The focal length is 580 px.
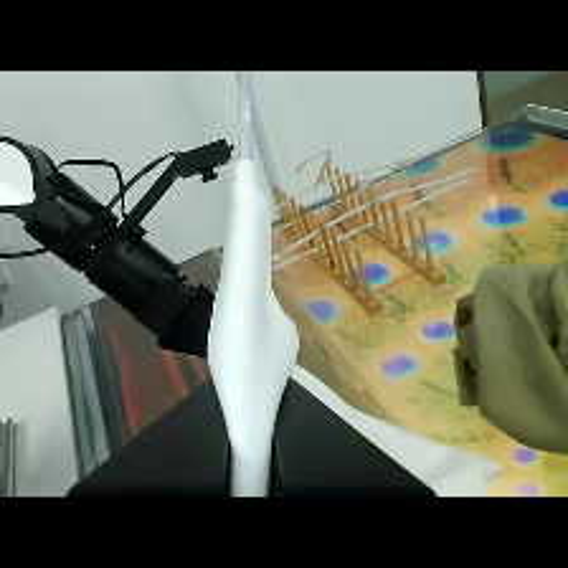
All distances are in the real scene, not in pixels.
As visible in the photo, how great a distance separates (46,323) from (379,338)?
0.695 meters

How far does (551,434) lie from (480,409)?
0.076 metres

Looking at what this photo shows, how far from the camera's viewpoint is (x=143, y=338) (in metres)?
1.030

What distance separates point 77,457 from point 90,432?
0.164 ft

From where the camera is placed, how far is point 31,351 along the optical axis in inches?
42.78

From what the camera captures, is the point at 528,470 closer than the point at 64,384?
Yes

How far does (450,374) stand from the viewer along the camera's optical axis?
0.685 meters

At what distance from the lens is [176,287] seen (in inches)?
22.95

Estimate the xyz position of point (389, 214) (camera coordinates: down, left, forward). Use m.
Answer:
(-0.184, -0.262, 1.069)

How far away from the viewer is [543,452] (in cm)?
55.6

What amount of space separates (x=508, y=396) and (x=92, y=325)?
78.2 cm

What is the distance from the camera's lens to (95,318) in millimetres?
1149

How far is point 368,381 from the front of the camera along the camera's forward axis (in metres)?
0.722

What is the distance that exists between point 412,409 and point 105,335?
616 millimetres

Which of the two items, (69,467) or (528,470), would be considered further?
(69,467)

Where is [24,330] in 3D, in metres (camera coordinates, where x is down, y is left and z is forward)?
(0.034, 0.448, 1.169)

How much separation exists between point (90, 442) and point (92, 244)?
371 mm

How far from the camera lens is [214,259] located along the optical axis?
1205mm

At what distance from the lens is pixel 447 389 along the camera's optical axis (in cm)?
66.4

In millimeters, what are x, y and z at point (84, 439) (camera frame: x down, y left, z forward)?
(181, 232, 833)
